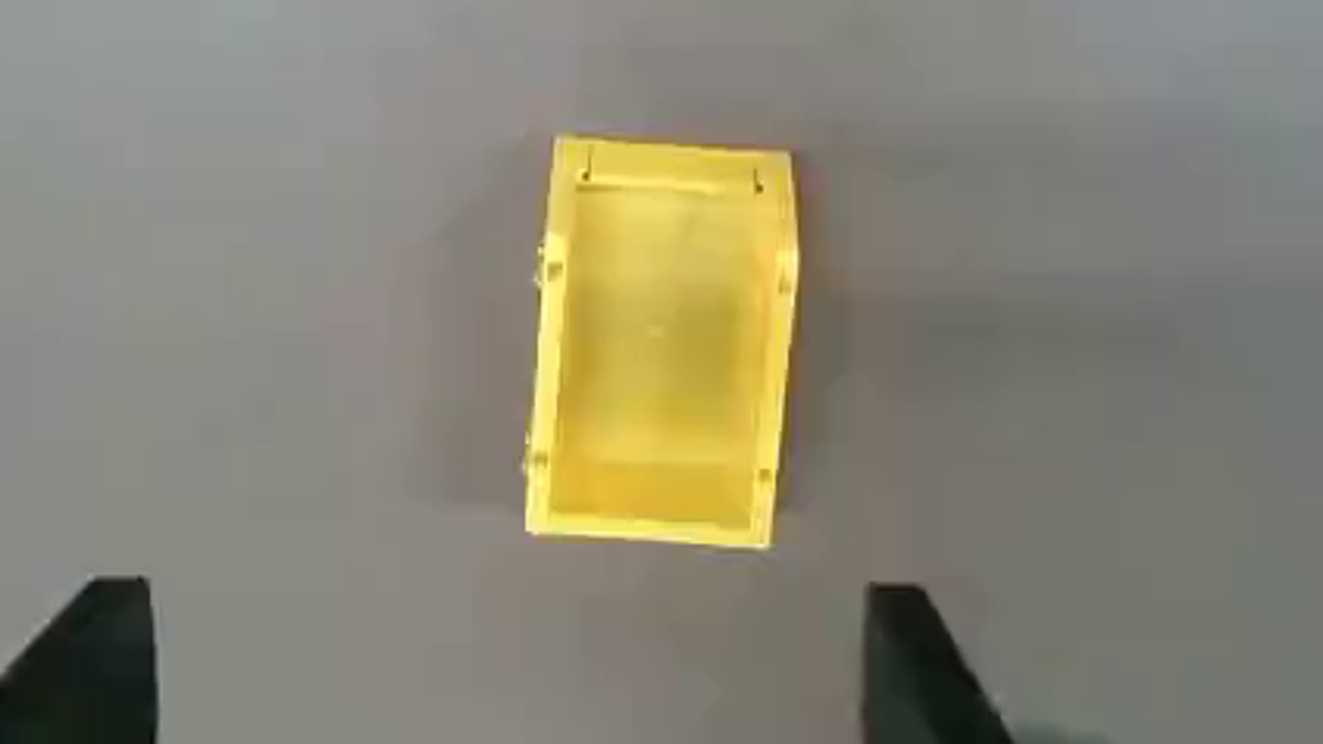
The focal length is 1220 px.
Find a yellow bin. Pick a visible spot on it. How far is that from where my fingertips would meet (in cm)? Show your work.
Where the fingertips would meet: at (516, 604), depth ≈ 15.6 cm
Yellow bin: at (670, 248), depth ≈ 61.0 cm
Ahead = object depth - fingertip depth = 61.0 - 15.6 = 45.4 cm
Right of the fingertips ≈ 5.3 cm
Down from the fingertips ≈ -3.2 cm
Straight-line distance = √(ahead² + right² + down²) = √(45.4² + 5.3² + (-3.2)²) = 45.8 cm
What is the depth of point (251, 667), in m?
0.65
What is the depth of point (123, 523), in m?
0.64
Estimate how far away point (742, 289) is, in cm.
61.2
